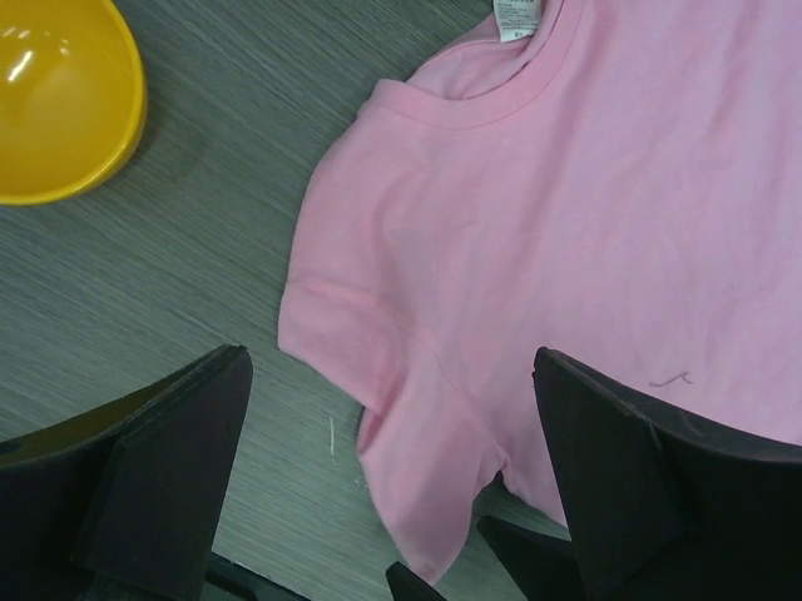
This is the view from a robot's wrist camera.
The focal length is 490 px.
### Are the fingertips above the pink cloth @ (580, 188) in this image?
no

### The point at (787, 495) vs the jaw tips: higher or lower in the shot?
lower

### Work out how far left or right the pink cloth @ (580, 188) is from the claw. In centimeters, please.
right 12.3 cm

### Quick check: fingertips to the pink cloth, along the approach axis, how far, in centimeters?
~18.2 cm

